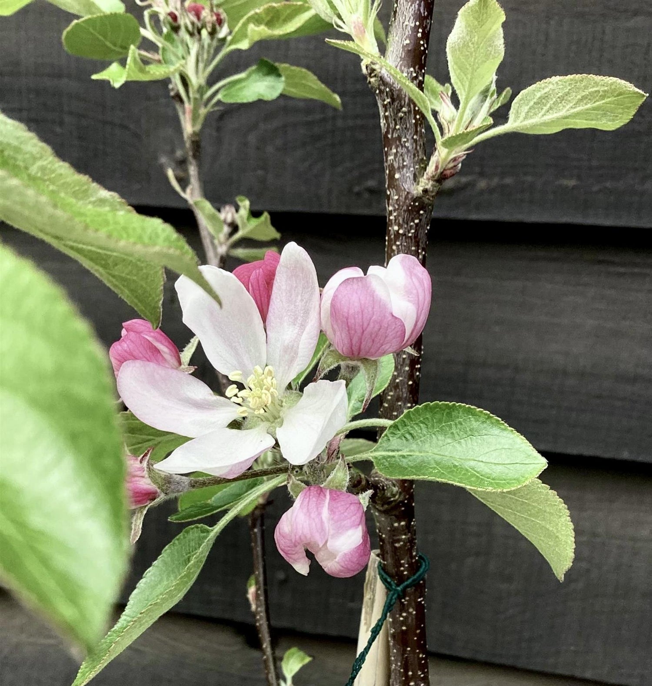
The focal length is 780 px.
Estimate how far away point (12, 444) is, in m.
0.08
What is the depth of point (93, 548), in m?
0.08
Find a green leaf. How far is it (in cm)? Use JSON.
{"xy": [456, 448], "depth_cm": 15.3}
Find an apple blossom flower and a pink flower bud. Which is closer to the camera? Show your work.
Apple blossom flower: pixel (247, 370), depth ≈ 16.7 cm
Pink flower bud: pixel (376, 308), depth ≈ 14.4 cm
Compare the depths: 14.4 < 16.7
Closer to the camera: pink flower bud
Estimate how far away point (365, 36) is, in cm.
17.6
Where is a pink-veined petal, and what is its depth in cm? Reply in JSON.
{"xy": [293, 316], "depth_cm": 15.8}
